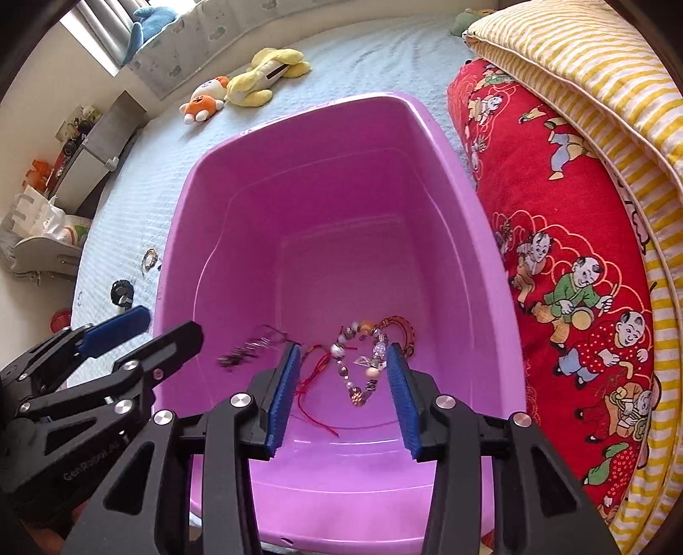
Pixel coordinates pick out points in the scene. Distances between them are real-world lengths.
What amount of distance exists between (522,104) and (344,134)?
185mm

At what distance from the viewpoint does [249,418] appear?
0.071 metres

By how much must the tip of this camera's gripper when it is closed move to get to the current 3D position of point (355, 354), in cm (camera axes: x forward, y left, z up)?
(18.7, -1.4, -4.1)

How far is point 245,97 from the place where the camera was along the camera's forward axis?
20.93 inches

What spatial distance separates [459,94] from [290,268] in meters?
0.343

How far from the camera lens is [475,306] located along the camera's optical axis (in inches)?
5.99

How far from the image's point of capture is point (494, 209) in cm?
21.1

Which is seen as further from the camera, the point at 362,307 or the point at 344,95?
the point at 344,95

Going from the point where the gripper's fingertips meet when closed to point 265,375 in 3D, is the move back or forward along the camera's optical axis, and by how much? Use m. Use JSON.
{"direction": "back", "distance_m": 0.036}

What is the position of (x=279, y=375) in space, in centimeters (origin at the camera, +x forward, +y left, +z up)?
(9.2, 2.4, -3.1)

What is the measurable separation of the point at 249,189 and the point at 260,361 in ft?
0.696

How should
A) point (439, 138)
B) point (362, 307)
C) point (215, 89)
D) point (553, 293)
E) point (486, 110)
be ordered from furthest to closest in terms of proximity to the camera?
point (215, 89) > point (362, 307) > point (486, 110) > point (439, 138) > point (553, 293)

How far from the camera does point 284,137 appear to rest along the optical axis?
0.234 m

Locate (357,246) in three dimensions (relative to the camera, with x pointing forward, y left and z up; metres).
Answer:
(0.360, -0.019, 0.063)

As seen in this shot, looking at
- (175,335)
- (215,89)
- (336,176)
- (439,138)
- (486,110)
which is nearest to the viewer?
(175,335)

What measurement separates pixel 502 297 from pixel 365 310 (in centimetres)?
21.6

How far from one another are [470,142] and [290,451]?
0.437 metres

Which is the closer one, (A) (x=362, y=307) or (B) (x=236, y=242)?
(B) (x=236, y=242)

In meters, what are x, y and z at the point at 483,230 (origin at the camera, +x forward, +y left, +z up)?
(0.137, -0.083, 0.036)

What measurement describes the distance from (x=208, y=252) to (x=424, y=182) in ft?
0.747

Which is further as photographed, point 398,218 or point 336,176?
point 398,218

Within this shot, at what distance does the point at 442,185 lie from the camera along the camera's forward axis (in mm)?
169

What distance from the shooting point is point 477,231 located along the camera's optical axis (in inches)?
5.42

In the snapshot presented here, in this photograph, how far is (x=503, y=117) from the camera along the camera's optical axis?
6.82 inches

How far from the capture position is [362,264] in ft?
1.148

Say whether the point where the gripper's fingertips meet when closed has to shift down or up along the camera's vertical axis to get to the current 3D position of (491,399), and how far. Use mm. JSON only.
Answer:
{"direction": "down", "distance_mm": 26}

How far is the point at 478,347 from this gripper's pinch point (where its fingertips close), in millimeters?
88
